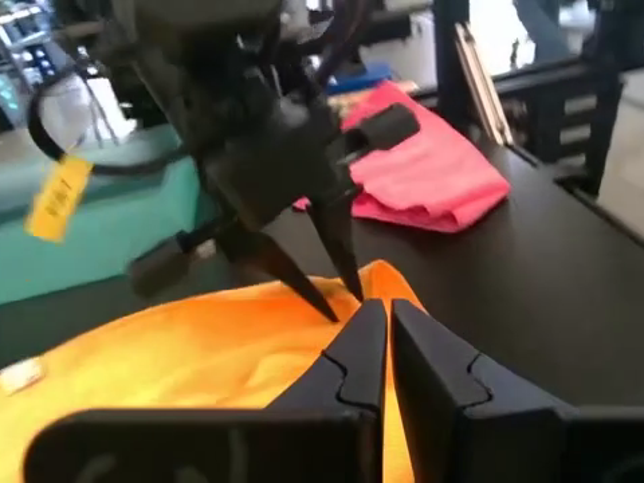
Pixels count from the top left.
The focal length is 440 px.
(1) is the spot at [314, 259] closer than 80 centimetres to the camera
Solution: yep
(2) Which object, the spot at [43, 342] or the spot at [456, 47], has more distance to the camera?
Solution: spot at [456, 47]
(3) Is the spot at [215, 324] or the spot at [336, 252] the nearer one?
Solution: spot at [336, 252]
